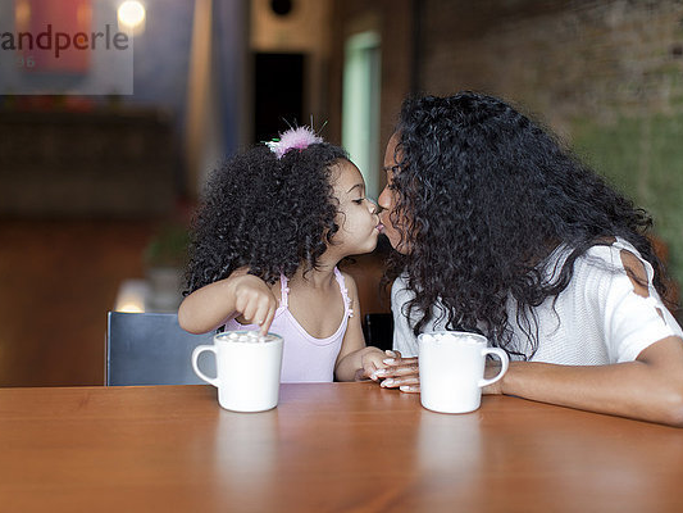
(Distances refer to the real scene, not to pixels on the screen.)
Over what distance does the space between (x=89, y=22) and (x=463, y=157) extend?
2.55 meters

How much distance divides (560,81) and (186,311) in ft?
11.5

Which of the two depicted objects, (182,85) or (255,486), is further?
(182,85)

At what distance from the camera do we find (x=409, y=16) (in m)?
6.89

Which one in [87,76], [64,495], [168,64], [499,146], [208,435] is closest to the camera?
[64,495]

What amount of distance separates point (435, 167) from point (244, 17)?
5.75 m

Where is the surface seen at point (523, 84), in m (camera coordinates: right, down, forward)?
(1.10, -1.04, 4.97)

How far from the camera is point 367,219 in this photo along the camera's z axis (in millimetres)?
1689

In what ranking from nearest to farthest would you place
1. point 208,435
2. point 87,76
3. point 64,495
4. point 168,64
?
point 64,495
point 208,435
point 87,76
point 168,64

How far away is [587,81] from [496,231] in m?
2.93

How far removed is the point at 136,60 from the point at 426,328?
2.64 meters

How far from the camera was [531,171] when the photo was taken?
143 cm

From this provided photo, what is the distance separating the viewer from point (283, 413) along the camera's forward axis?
3.72ft

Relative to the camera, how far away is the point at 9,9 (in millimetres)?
3414

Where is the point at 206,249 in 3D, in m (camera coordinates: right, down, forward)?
(-0.27, -0.01, 1.62)

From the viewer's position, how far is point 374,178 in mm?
7899

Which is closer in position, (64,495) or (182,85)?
(64,495)

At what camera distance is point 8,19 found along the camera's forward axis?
3.39m

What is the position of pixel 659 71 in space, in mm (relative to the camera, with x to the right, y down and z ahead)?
(1301, -758, 3374)

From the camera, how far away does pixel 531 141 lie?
1.46 meters

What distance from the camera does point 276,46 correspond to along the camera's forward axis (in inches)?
392

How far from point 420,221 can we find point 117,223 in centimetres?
640
